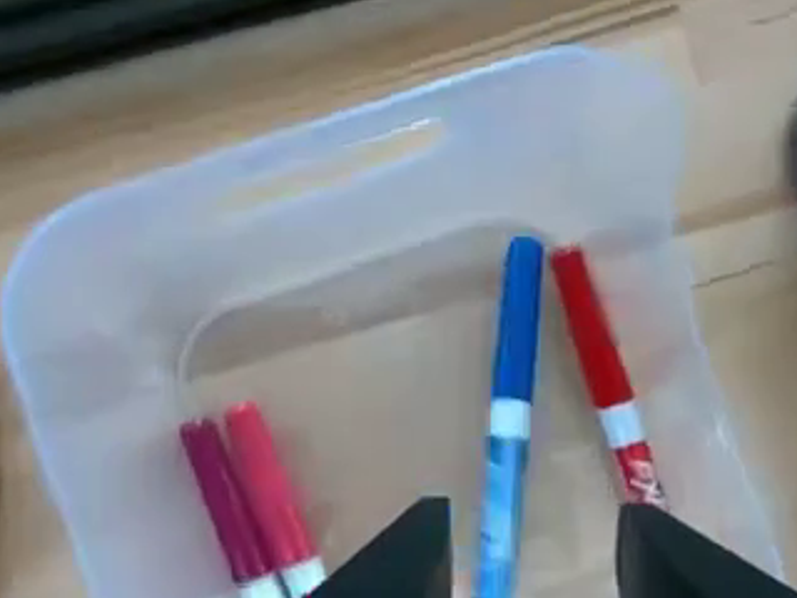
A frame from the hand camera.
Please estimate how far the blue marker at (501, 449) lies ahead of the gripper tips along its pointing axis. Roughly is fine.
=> About 4 in along the axis.
